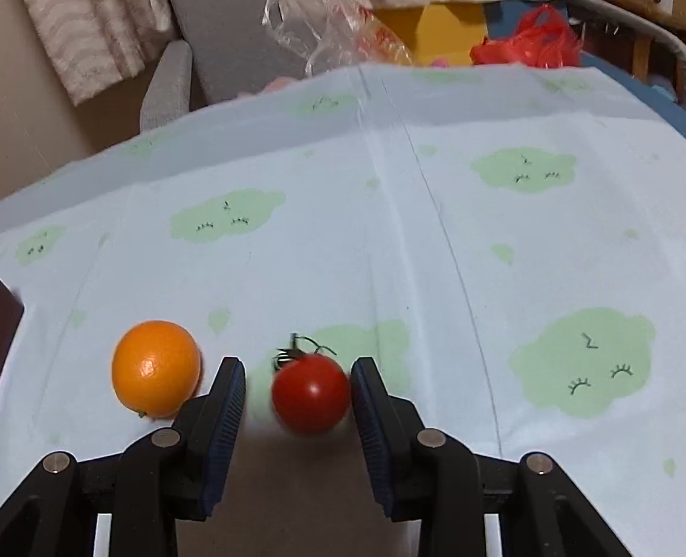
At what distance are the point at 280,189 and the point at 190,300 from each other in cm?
8.7

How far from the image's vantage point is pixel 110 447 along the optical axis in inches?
4.80

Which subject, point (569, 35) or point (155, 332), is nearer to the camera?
point (155, 332)

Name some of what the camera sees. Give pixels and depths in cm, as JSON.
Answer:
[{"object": "red tomato", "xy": [310, 394], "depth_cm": 10.9}]

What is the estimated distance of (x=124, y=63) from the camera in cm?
69.4

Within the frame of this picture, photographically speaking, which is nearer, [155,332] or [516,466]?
[516,466]

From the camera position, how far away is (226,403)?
9.2 cm

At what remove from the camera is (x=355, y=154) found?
0.22 m

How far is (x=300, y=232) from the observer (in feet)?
0.61

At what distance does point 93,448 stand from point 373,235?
164 mm

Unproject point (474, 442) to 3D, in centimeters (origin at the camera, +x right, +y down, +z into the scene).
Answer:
(4.6, 5.5, 11.2)

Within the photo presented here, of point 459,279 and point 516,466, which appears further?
point 459,279

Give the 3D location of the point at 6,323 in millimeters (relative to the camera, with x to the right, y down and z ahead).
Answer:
(-214, 32, 165)

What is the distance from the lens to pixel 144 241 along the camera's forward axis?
0.668 feet

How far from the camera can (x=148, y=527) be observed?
0.153 ft

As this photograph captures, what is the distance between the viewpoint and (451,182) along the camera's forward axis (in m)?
0.20

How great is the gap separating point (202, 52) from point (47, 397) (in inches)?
31.47

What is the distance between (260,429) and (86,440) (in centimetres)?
8.4
